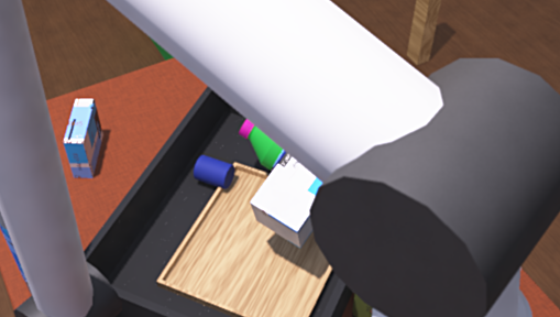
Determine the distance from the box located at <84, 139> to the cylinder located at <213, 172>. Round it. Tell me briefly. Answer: Estimated: 18 cm.
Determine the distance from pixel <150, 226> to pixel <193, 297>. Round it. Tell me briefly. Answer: Estimated: 14 cm.
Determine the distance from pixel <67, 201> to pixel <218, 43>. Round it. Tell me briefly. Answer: Estimated: 37 cm.
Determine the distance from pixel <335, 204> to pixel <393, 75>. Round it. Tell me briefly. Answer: Estimated: 5 cm.
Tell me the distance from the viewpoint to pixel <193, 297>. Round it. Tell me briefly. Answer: Close to 89 cm.
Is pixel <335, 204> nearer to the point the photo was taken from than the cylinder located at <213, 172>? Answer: Yes.
